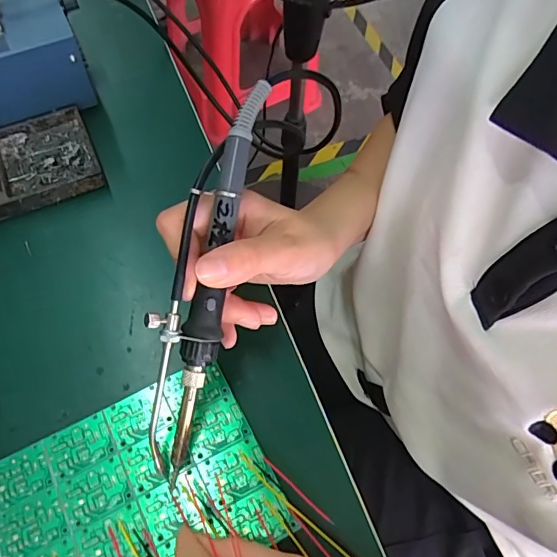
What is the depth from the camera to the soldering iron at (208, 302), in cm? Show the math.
Edge pixels: (264, 78), (154, 462)
True size across the view ≈ 20.2 cm
Size in the image = √((264 − 154)² + (462 − 78)²) = 399 px
Focal length ≈ 460 px
Depth = focal length × true size / size in the image = 460 × 20.2 / 399 = 23.3 cm
